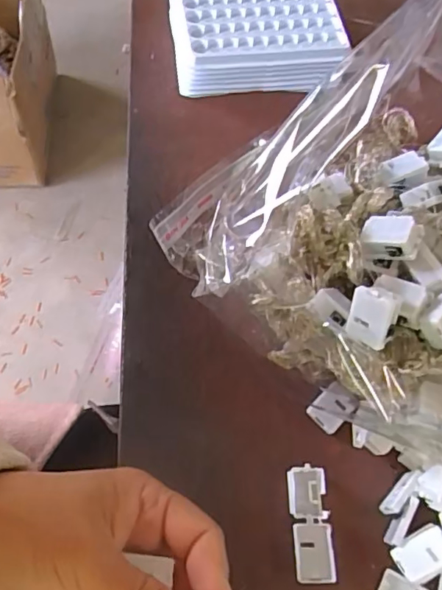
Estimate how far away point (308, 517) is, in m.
0.276
